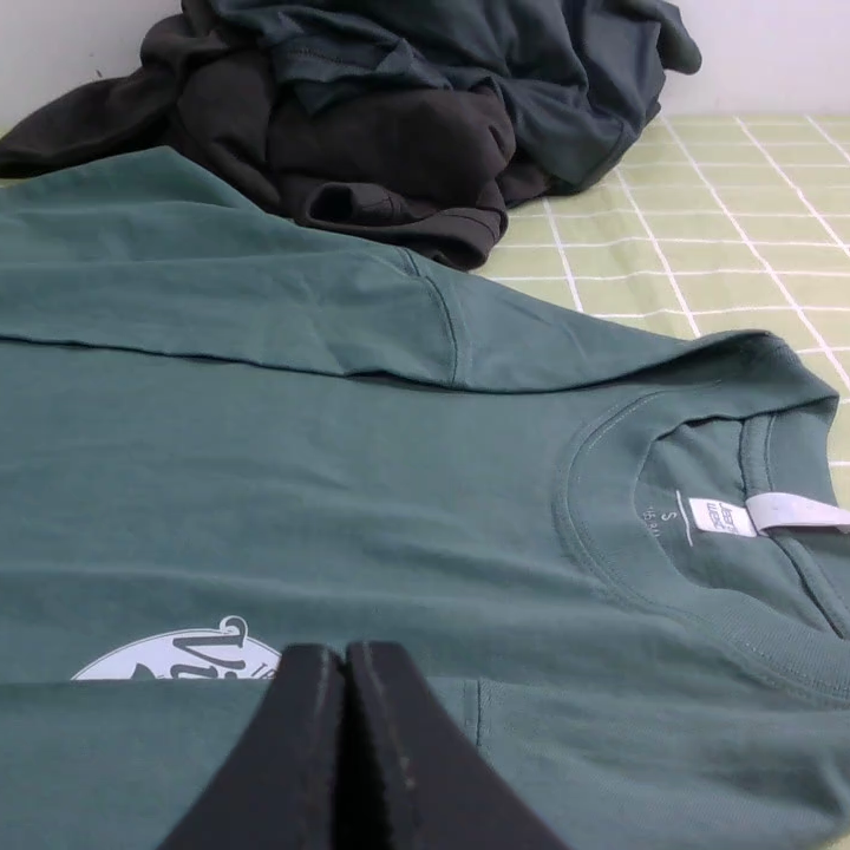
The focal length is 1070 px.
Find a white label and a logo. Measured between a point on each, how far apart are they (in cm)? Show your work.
White label: pixel (719, 517), depth ≈ 36.7 cm
Logo: pixel (200, 653), depth ≈ 32.2 cm
Offset across the image ≈ 17.7 cm
Depth offset = 36.7 - 32.2 = 4.5 cm
Distance = √(offset across the image² + depth offset²) = √(17.7² + 4.5²) = 18.3 cm
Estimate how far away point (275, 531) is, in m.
0.363
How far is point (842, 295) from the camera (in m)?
0.511
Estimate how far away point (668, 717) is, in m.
0.300
